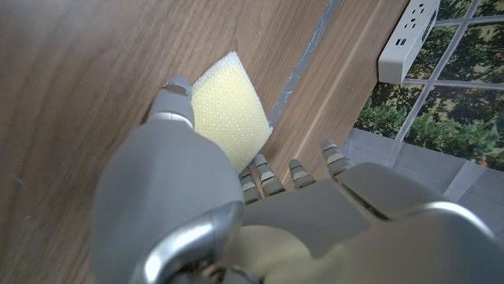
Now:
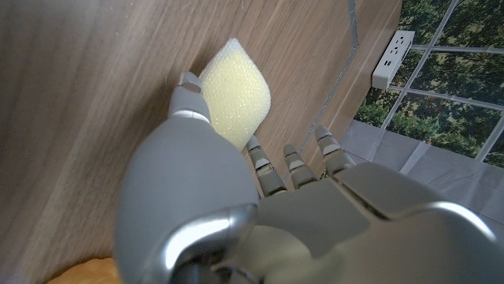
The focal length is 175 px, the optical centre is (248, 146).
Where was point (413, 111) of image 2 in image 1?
[448, 113]
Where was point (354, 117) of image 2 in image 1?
[355, 125]
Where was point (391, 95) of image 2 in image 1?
[409, 91]
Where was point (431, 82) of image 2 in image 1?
[475, 68]
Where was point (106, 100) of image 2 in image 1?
out of view
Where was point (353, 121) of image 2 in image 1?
[353, 130]
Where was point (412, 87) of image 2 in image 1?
[442, 77]
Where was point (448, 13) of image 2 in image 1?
out of view
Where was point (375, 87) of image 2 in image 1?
[383, 81]
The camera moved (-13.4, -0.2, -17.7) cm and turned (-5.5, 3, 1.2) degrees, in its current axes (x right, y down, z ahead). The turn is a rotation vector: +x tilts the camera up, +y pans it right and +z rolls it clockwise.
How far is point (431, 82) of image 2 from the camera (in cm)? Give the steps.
Same point in image 1: (475, 68)
Lens distortion: small, but non-square pixels can throw off triangulation
Estimated depth ~ 50.8 cm
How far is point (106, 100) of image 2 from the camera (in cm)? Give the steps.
Same point in image 1: out of view, so can't triangulate
Estimated depth ~ 12.6 cm
